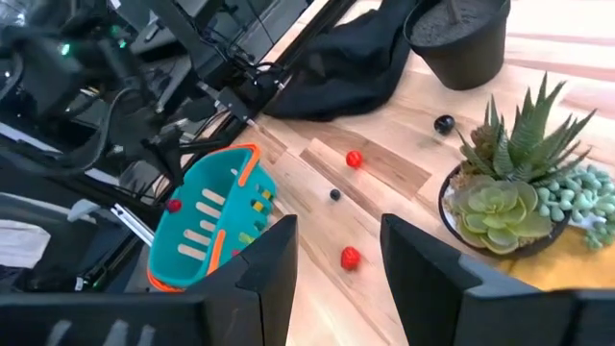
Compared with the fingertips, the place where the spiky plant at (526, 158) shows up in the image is higher.
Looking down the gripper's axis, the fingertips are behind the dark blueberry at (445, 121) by 296mm.
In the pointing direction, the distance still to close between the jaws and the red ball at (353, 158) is 336mm.
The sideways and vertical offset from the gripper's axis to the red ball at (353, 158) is 46mm to the right and 82mm down.
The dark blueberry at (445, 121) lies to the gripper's right.
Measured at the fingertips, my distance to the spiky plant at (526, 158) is 203mm.
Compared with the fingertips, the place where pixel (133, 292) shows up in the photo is lower.
